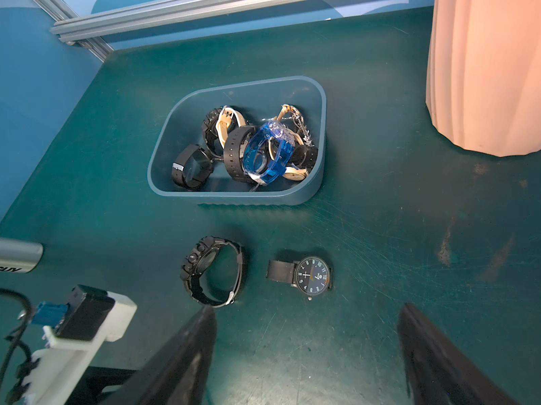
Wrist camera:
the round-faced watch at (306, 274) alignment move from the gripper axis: 0.006 m to the right / 0.103 m down
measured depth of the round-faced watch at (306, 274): 0.257 m
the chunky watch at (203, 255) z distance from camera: 0.269 m
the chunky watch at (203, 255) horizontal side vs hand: Left
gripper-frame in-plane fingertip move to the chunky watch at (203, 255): 0.116 m to the left / 0.092 m down
